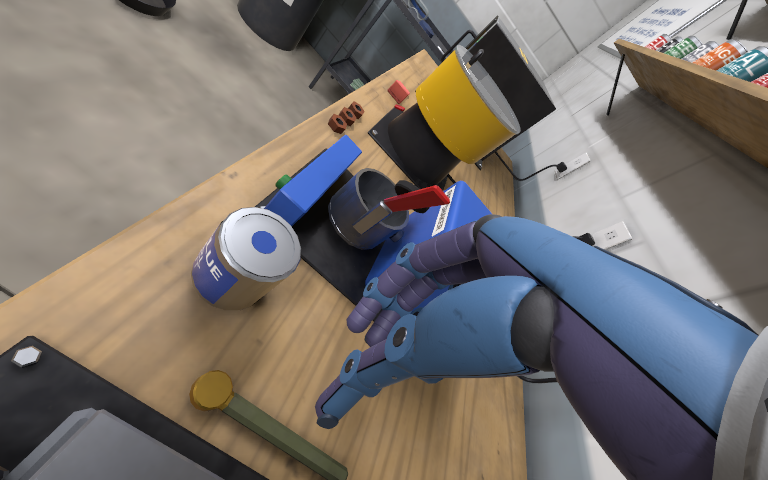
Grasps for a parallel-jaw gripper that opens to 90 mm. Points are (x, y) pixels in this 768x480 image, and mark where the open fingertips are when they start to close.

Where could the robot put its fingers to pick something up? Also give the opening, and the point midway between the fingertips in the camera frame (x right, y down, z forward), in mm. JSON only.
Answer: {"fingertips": [[211, 225], [285, 285]], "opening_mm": 90, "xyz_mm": [-132, 17, 302]}

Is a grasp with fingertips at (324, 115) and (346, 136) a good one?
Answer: Yes

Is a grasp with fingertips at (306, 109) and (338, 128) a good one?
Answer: No

